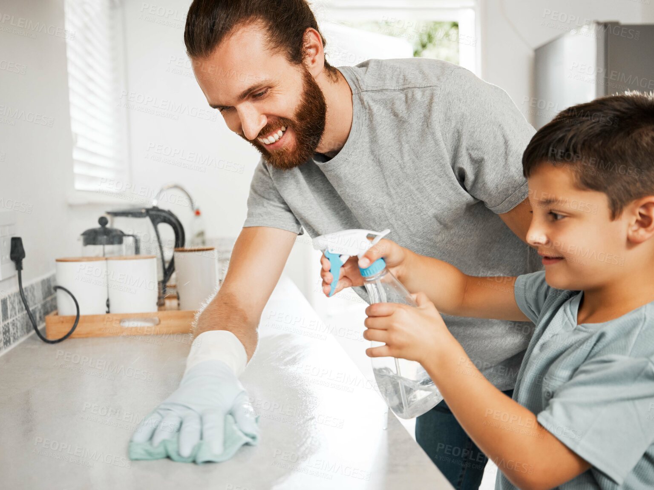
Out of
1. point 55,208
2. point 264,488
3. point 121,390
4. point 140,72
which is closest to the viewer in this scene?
point 264,488

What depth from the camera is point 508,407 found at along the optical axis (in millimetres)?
647

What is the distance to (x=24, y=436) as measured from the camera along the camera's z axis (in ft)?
2.43

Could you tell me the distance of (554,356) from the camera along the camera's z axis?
74 cm

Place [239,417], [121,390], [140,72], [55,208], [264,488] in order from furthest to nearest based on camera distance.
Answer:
[140,72], [55,208], [121,390], [239,417], [264,488]

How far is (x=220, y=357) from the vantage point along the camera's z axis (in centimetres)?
84

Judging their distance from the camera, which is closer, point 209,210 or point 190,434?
point 190,434

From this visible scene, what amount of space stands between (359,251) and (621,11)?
3295 mm

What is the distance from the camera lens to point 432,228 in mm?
1092

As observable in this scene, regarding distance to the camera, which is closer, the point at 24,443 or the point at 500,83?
the point at 24,443

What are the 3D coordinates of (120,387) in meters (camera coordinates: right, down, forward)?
(-0.35, 0.24, 0.94)

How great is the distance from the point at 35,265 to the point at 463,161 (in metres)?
1.11

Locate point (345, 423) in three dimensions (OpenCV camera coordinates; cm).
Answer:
(3, 24, 73)

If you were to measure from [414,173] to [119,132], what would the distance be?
2.21m

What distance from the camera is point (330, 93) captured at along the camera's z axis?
109 centimetres

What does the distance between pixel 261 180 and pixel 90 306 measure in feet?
1.81

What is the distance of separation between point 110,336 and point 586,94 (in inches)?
94.7

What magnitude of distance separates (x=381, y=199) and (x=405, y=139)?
0.13 metres

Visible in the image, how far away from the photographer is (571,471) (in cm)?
63

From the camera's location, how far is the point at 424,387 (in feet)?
2.78

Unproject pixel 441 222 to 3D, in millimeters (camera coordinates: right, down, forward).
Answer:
(229, -45, 1083)

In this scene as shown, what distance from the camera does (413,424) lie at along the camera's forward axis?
8.62ft

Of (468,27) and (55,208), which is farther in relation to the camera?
(468,27)
